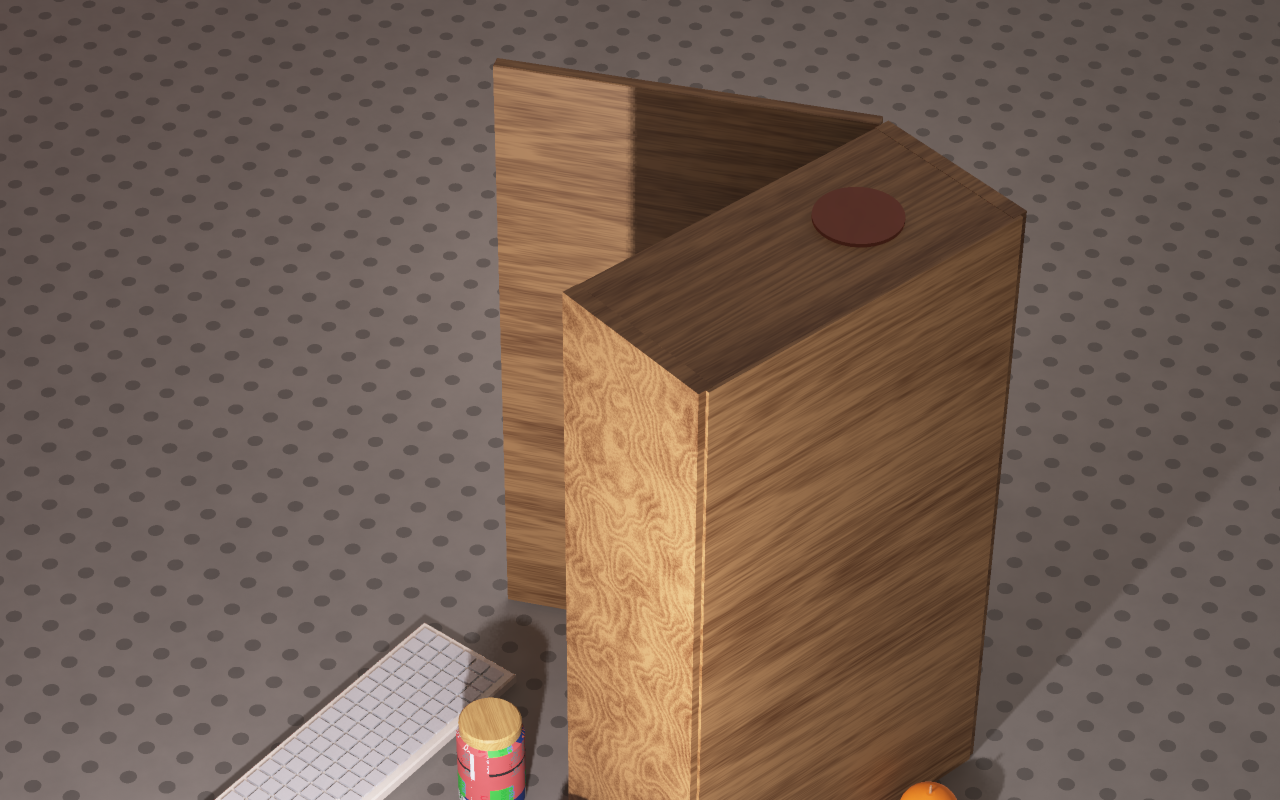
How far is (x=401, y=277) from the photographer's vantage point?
418.4 cm

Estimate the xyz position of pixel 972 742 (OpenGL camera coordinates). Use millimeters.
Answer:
(348, -358, -3570)

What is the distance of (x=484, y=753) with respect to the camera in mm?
3447

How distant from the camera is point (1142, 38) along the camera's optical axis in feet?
15.03

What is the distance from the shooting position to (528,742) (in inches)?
141.42

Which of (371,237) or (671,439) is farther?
(371,237)

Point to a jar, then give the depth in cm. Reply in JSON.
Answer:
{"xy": [491, 751], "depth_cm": 344.7}

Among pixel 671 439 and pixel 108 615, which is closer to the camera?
pixel 671 439

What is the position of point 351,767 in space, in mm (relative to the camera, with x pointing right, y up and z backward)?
(-300, -382, -3544)

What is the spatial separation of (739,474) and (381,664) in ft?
2.53

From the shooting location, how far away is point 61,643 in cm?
370.0

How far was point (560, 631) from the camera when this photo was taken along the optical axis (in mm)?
3718

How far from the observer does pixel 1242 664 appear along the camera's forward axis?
145.08 inches

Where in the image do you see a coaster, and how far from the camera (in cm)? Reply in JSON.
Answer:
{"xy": [858, 217], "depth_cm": 310.1}

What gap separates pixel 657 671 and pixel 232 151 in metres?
1.43

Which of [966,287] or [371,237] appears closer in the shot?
[966,287]

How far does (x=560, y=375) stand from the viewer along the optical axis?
11.553 feet

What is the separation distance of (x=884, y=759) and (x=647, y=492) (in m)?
0.54

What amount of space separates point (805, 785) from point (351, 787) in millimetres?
484
